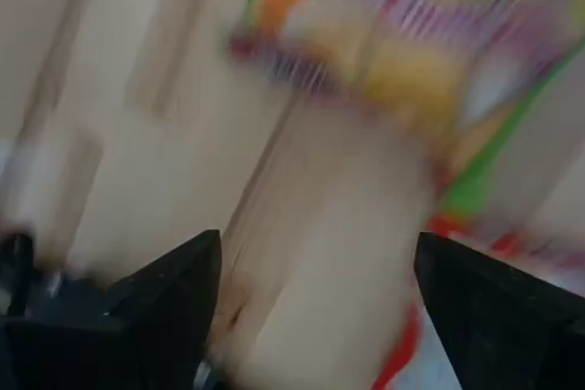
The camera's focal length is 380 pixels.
the yellow-green packet at pixel (426, 50) horizontal side vs hand: Right
jaw tips to the yellow-green packet at pixel (426, 50) forward along the approach axis: 0.100 meters
